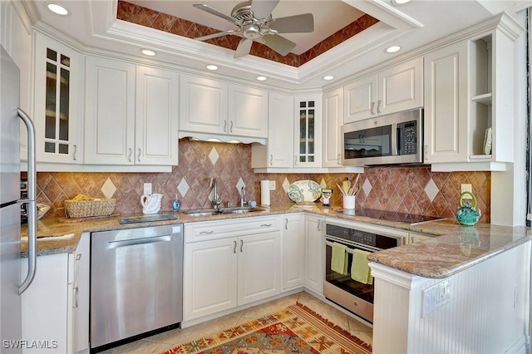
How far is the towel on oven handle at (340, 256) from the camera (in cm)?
256.1
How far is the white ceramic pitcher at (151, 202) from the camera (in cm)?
259.8
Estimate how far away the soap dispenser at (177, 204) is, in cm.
283.0
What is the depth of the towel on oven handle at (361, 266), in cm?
233.8
